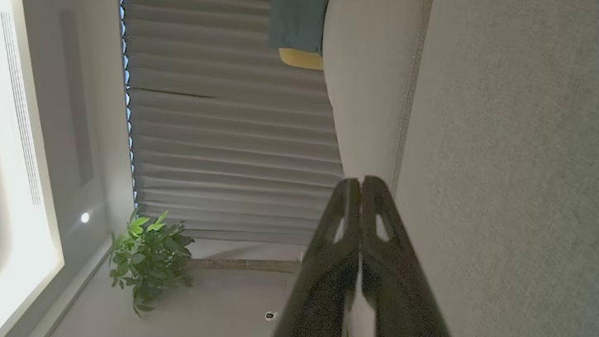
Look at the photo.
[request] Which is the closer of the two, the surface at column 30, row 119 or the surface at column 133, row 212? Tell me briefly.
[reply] The nearer one is the surface at column 30, row 119.
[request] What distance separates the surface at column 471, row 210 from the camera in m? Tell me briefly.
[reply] Maybe 0.24 m.
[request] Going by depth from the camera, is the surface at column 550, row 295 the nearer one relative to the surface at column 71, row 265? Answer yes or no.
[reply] yes
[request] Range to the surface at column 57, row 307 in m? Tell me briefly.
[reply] Estimated at 3.35 m.
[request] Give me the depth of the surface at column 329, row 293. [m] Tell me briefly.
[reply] 0.07 m from the camera.
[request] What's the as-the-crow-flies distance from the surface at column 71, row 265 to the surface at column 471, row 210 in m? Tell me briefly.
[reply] About 4.04 m.
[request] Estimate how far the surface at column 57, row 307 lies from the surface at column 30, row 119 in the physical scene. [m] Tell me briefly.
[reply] 1.48 m
